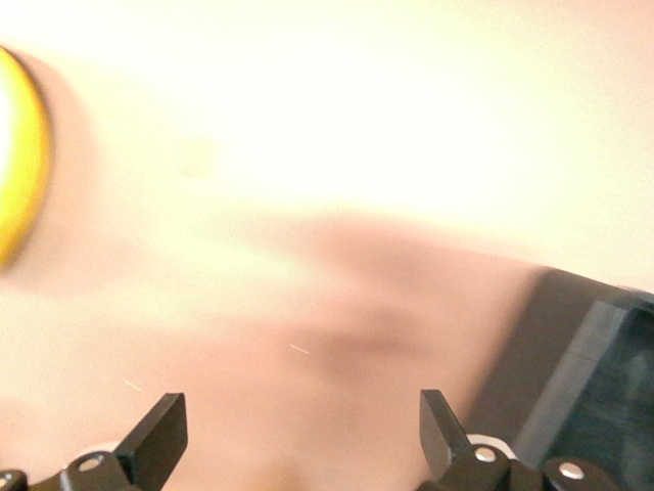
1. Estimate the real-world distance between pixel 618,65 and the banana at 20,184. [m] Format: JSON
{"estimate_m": 0.416}
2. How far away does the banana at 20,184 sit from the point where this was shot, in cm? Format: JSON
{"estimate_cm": 28.9}
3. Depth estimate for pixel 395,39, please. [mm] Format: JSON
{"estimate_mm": 258}
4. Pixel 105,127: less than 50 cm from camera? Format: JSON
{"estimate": true}
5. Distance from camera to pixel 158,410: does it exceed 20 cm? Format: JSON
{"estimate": false}
